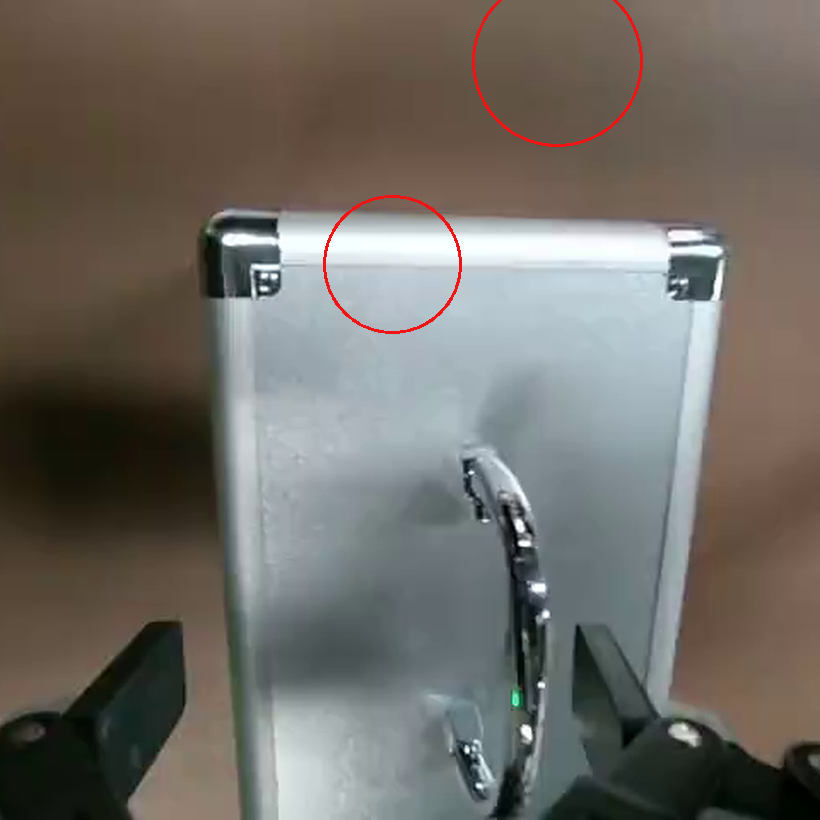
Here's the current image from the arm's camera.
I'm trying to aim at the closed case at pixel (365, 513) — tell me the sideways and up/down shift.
left 9 mm, then up 16 mm
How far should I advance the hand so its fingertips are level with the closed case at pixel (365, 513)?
approx. 50 mm
